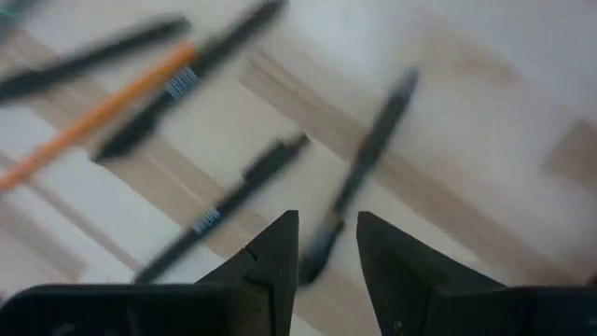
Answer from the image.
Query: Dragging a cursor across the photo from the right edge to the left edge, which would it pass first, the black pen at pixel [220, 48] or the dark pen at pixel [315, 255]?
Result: the dark pen
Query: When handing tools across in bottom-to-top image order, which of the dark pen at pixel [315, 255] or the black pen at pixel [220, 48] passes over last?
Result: the black pen
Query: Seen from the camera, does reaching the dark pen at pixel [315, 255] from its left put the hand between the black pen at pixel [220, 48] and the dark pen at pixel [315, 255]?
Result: yes
